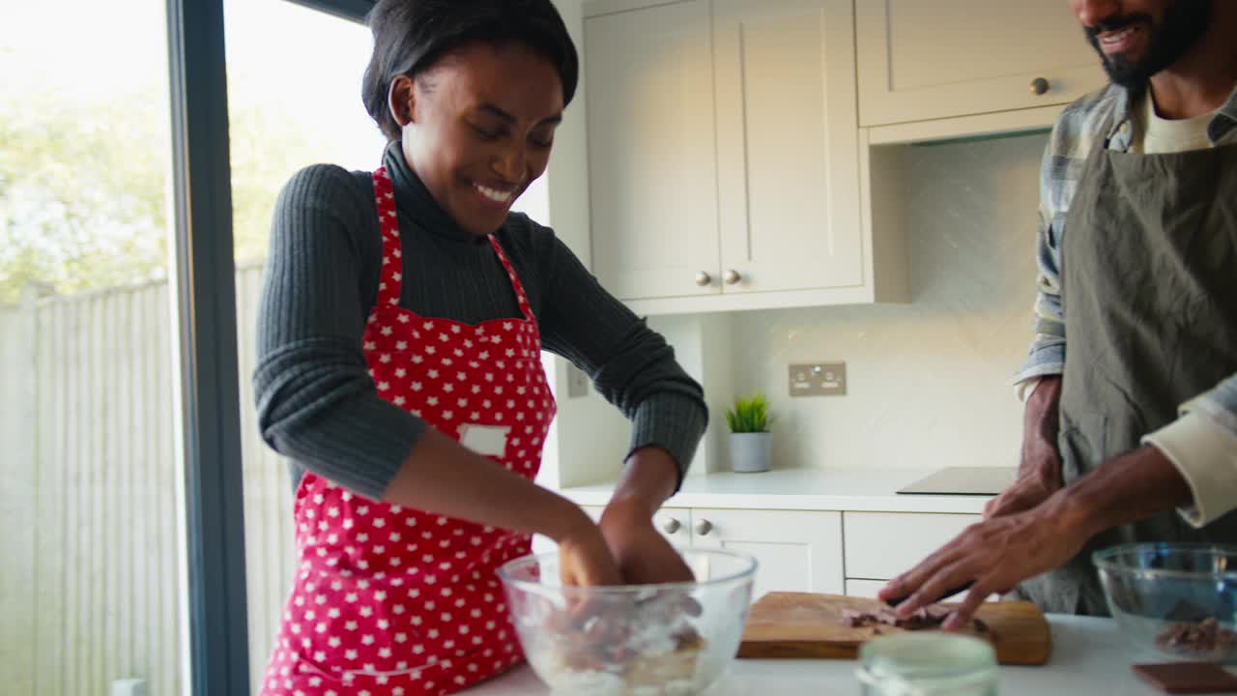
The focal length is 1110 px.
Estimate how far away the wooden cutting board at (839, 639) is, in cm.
102.1
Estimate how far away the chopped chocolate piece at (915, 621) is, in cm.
104.2
